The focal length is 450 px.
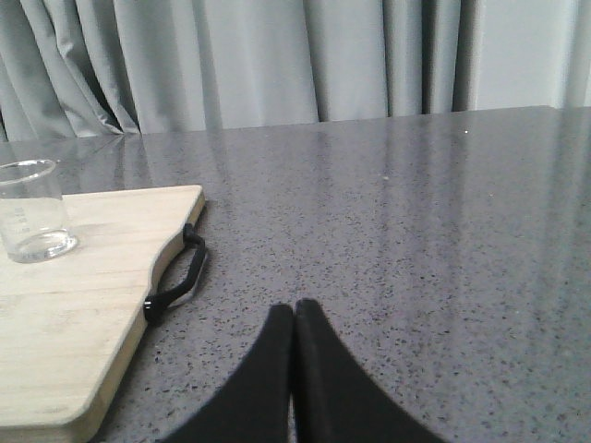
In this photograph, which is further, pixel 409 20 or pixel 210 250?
pixel 409 20

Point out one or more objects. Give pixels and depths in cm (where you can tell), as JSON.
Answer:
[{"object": "beaker", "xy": [30, 209]}, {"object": "black handle", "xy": [197, 263], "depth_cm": 30.9}]

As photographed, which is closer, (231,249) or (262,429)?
(262,429)

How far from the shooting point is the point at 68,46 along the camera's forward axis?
0.67 meters

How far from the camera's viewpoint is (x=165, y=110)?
2.424 feet

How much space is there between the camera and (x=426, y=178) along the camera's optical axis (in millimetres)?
456

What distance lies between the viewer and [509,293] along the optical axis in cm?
27.0

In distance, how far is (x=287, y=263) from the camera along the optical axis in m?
0.32

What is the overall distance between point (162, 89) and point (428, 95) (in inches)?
16.66

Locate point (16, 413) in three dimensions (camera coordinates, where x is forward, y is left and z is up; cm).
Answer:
(19.1, 11.9, -8.5)

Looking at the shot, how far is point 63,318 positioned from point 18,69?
60.9cm

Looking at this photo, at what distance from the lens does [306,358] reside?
3.42 inches

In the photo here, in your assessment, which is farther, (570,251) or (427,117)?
(427,117)

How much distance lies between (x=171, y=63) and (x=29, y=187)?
0.47 meters

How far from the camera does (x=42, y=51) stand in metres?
0.69

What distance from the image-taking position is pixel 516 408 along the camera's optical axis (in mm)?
196

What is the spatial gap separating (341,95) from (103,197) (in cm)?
41.8

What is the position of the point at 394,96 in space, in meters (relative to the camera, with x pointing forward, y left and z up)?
(0.709, -0.150, 0.180)
